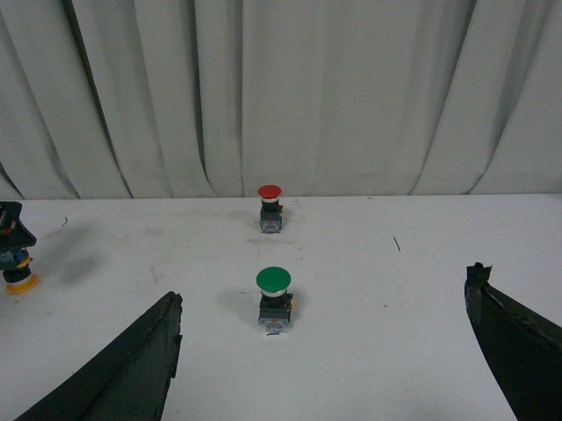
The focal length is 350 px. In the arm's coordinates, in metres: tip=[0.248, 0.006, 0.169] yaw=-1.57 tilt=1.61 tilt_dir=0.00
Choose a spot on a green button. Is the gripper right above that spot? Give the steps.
Green button: pixel (274, 278)
Spot straight below the gripper: below the image
Gap right in the image ≈ -0.019 m
Gap up in the image ≈ 0.230 m
Image right, in the arm's axes = (cos(yaw), sin(yaw)) = (cos(-1.57), sin(-1.57)) = (0.001, -1.000)
Image up, in the arm's axes = (-sin(yaw), cos(yaw)) = (1.000, 0.001)
Move = gap right × image right + gap up × image up = -0.019 × (0.001, -1.000) + 0.230 × (1.000, 0.001) = (0.230, 0.019) m
Target = tip + move = (0.248, 0.006) + (0.230, 0.019) = (0.478, 0.025) m
Length of the move = √(0.230² + 0.019²) = 0.231 m
Lined up (within 0.02 m)? 0.231 ≥ 0.02, so no
